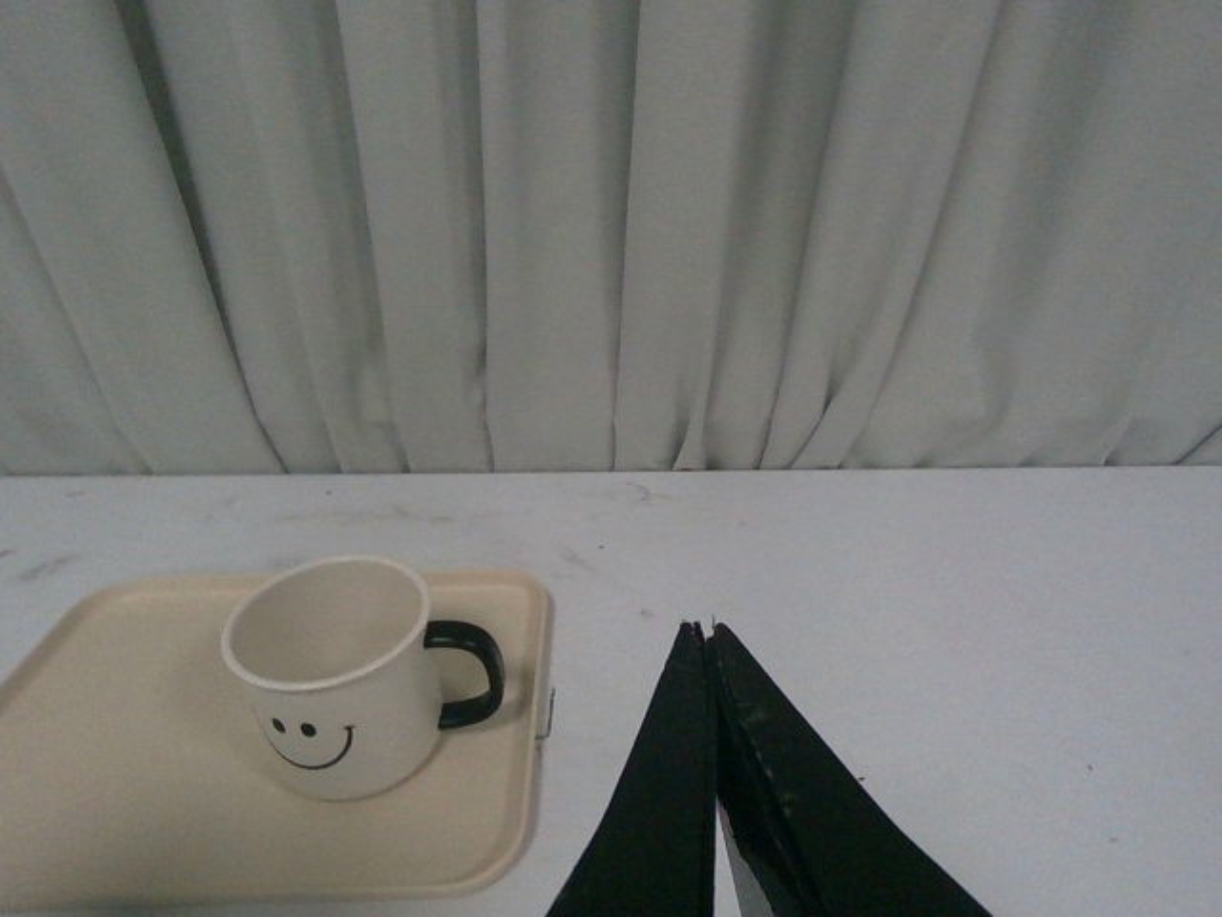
### Is the mug too wide for a parallel gripper with a 16 centimeters stroke?
No.

### Left or right: in which direction does the mug need to move to be horizontally centred, with the camera kept still?
Right.

### The handle at (443, 635) needs to end up where the mug at (325, 644) is; how far left/right, up/down and forward/back should it go by the camera's axes? Report lengths in centimeters.
Left by 7.6 centimeters, then down by 1.7 centimeters, then forward by 5.2 centimeters.

